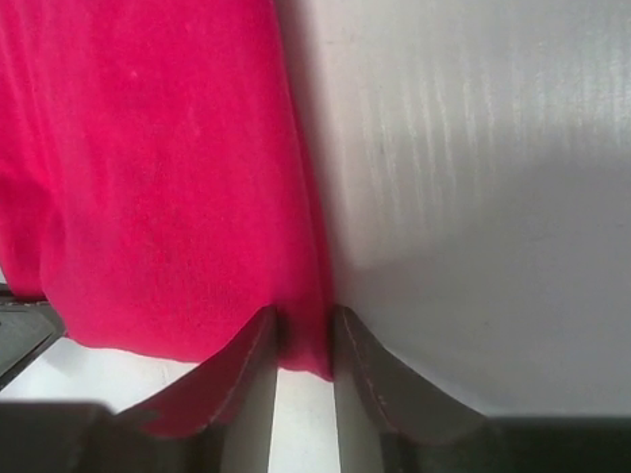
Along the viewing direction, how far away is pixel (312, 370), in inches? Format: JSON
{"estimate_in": 6.0}
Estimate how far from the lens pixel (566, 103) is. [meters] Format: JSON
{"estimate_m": 0.100}
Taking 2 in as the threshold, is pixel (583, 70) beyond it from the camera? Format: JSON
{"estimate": true}
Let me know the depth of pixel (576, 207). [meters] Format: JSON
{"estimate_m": 0.103}
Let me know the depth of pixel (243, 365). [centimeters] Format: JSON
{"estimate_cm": 10.3}
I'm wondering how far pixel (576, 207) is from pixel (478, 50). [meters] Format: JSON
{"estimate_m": 0.037}
